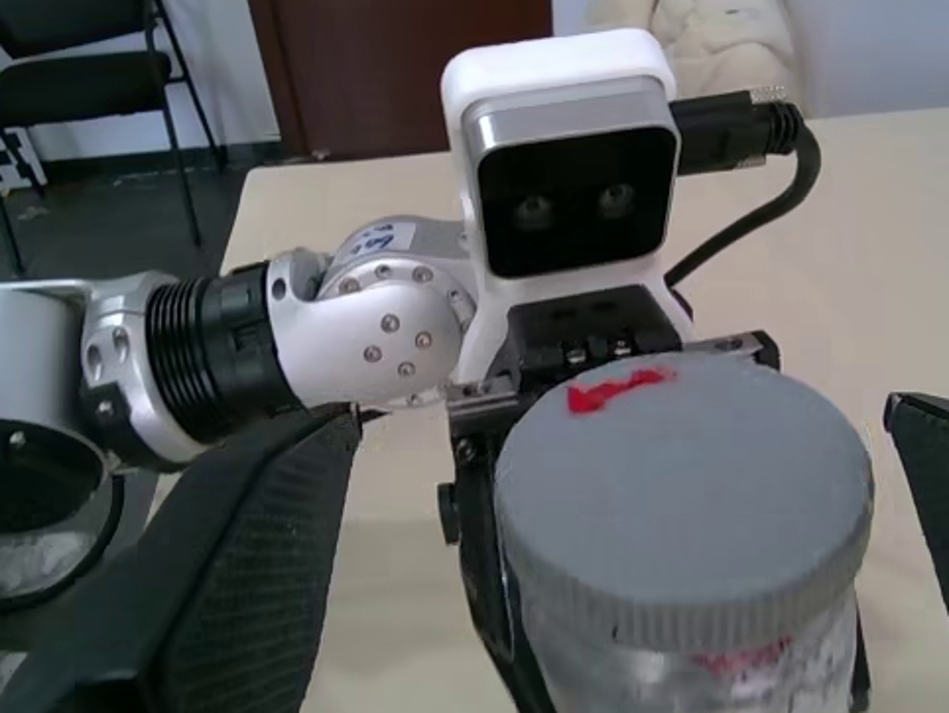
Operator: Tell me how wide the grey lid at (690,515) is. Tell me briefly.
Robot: The width across the grey lid at (690,515) works out to 4.1 cm.
